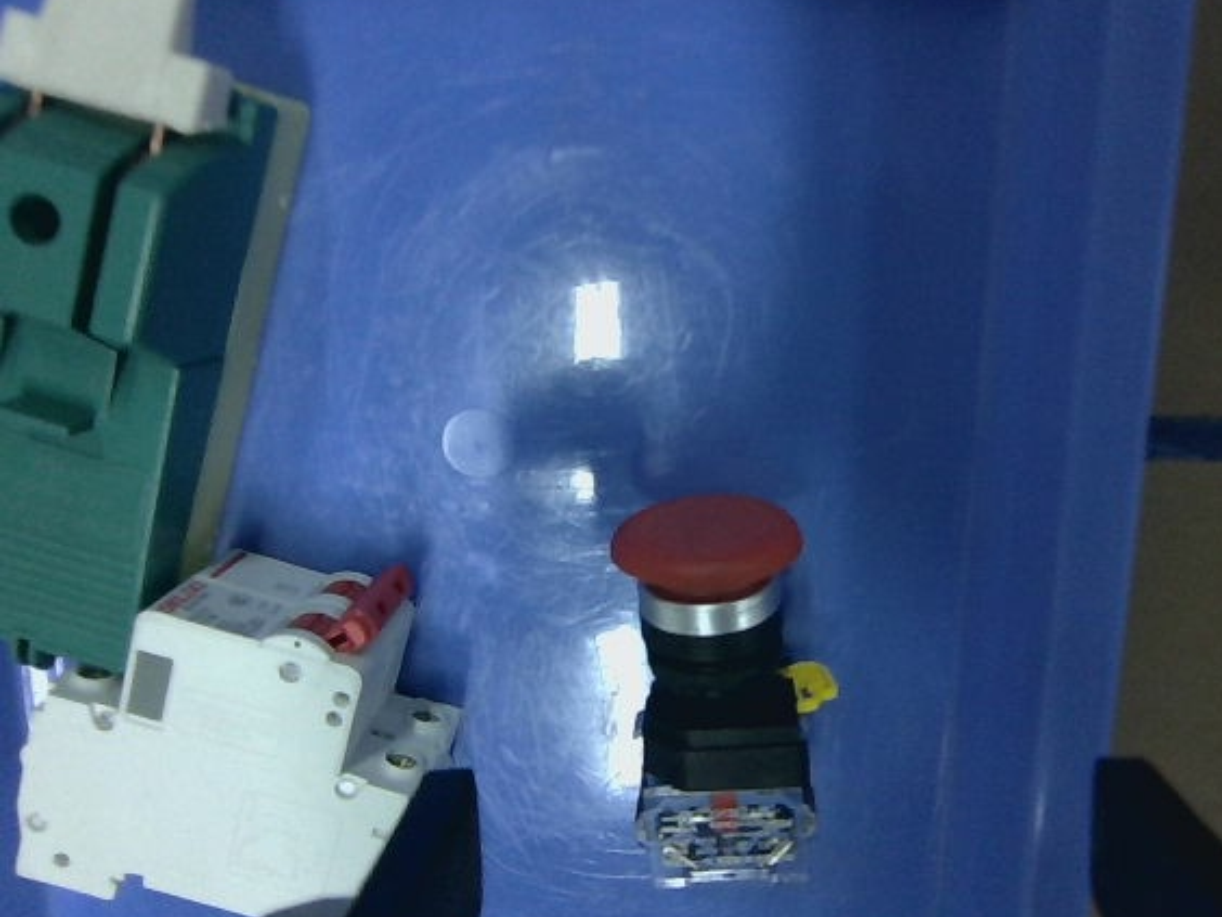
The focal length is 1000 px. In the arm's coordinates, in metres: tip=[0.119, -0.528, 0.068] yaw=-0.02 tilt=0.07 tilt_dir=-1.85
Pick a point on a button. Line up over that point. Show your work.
Button: at (711, 683)
Spot straight below the gripper: (766, 672)
Gap right in the picture ≈ -0.011 m
Gap up in the picture ≈ -0.001 m
Picture right, in the arm's axes = (cos(yaw), sin(yaw)) = (cos(-0.02), sin(-0.02)) = (1.000, -0.020)
Picture up, in the arm's axes = (-sin(yaw), cos(yaw)) = (0.020, 1.000)
Move = gap right · picture right + gap up · picture up = -0.011 · (1.000, -0.020) + (-0.001) · (0.020, 1.000) = (-0.011, -0.001) m
Goal = tip + move = (0.119, -0.528) + (-0.011, -0.001) = (0.108, -0.529) m
Distance to move = √((-0.011)² + (-0.001)²) = 0.011 m
Already lined up (within 0.02 m)? 0.011 < 0.02, so yes
